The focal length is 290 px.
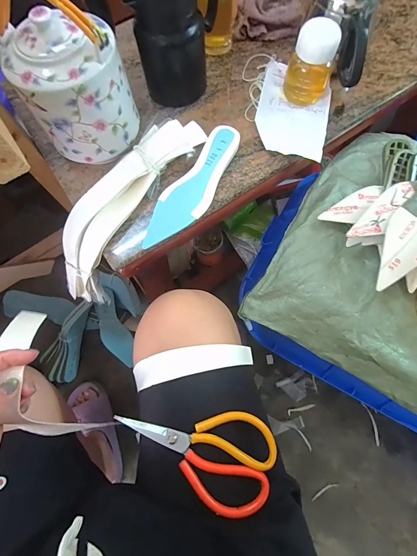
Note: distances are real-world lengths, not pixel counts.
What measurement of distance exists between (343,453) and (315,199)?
2.179 ft

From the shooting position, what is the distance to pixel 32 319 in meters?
0.31

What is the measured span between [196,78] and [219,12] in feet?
0.49

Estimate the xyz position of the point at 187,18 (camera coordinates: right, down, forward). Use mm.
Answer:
(-32, -394, 446)

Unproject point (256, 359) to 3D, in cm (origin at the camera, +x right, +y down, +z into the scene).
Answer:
(14.1, 23.9, 86.0)

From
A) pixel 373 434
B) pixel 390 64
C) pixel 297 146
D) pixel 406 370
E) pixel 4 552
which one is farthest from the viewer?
pixel 373 434

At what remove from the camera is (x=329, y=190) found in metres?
0.57

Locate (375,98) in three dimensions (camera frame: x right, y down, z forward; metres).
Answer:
(0.306, -0.330, 0.539)

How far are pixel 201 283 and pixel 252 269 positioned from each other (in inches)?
7.84

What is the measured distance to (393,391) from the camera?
48.2 centimetres

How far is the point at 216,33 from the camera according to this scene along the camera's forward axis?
1.910 ft

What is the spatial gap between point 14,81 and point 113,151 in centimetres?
14.7

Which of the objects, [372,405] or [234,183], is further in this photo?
[372,405]

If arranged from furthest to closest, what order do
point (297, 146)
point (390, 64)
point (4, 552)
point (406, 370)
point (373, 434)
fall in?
point (373, 434), point (390, 64), point (297, 146), point (406, 370), point (4, 552)

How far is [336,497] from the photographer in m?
0.73

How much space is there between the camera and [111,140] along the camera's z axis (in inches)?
18.28

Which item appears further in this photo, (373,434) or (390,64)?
(373,434)

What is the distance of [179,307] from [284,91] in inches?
17.51

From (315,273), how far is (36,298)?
0.77 metres

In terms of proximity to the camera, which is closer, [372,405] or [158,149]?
[158,149]

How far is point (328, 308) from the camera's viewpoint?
49.0cm

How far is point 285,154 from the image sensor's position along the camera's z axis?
1.654 ft

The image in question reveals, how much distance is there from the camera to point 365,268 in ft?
1.65
